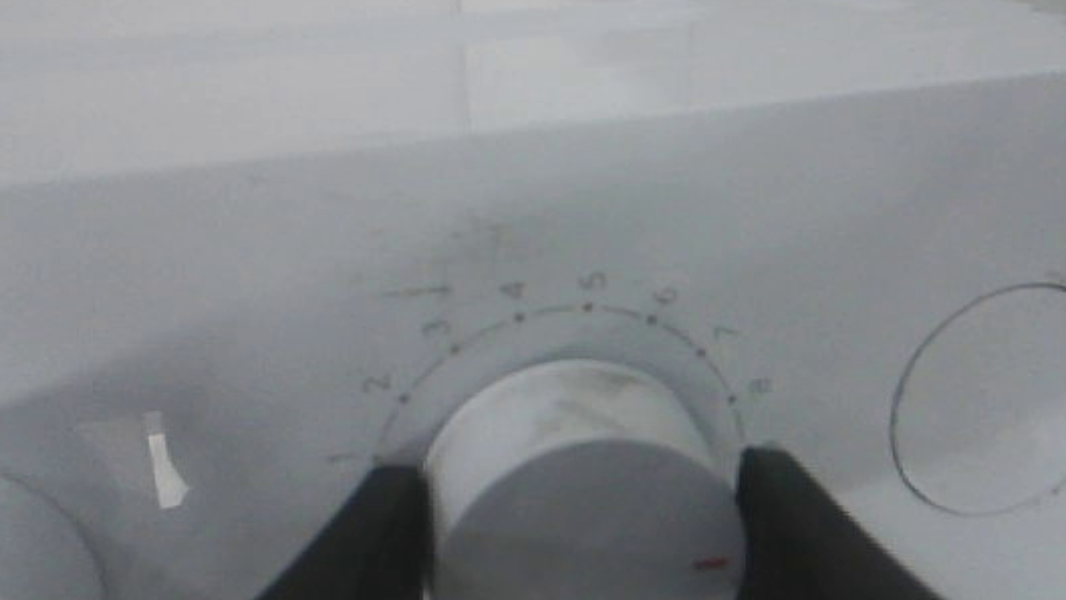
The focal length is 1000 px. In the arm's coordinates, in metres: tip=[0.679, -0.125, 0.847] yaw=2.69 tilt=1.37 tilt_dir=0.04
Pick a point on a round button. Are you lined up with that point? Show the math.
Round button: at (1006, 399)
Where the gripper would land if lowered vertically: (562, 535)
Gap right in the image ≈ -0.007 m, ignoring height (the point only appears right of the landing spot because of the viewpoint)
Gap up in the image ≈ 0.000 m
Image right, in the arm's axes = (cos(yaw), sin(yaw)) = (cos(2.69), sin(2.69)) = (-0.900, 0.436)
Image up, in the arm's axes = (-sin(yaw), cos(yaw)) = (-0.436, -0.900)
Move = gap right × image right + gap up × image up = -0.007 × (-0.900, 0.436) + 0.000 × (-0.436, -0.900) = (0.006, -0.003) m
Goal = tip + move = (0.679, -0.125) + (0.006, -0.003) = (0.685, -0.128) m
Distance to move = √(0.006² + (-0.003)²) = 0.007 m
Lined up (within 0.02 m)? 0.007 < 0.02, so yes
